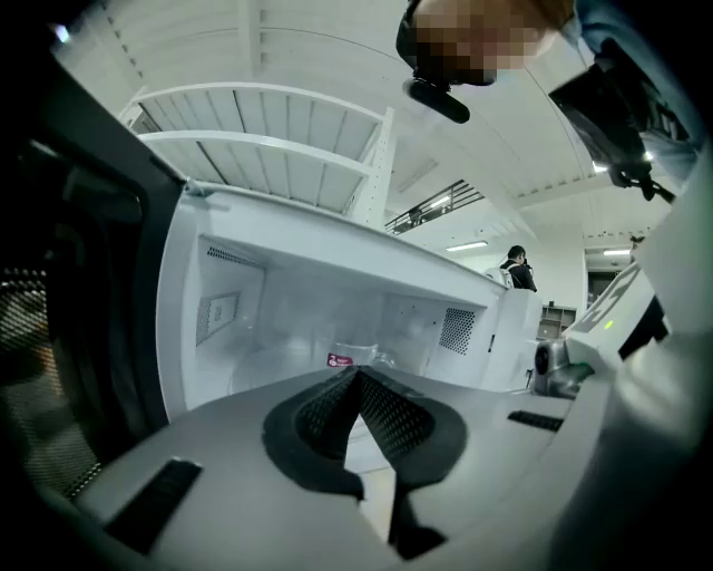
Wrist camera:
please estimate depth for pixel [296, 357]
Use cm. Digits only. 32.7
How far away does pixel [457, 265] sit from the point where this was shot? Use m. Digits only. 0.139
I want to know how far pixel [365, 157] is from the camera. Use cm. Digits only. 96.3
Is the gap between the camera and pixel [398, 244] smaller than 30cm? yep
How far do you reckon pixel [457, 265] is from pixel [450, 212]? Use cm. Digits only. 399.4
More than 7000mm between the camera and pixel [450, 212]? nope
